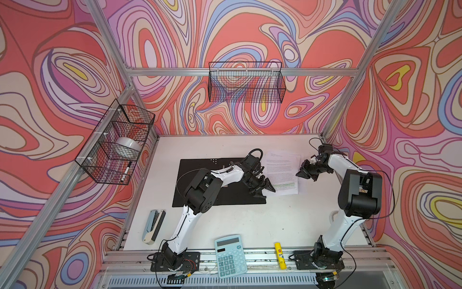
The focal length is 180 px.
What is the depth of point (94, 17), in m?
0.724
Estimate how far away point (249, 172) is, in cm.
81.2
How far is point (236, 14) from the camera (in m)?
0.763
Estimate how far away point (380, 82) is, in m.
0.806
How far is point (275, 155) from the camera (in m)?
1.127
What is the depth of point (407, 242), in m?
0.676
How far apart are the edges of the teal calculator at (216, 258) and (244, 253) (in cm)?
11.9
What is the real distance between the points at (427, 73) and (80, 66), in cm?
124.4
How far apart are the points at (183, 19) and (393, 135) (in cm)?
102.8
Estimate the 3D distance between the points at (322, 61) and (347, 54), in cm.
11.2
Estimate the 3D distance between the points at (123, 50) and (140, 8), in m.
0.210
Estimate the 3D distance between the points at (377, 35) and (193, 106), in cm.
98.5
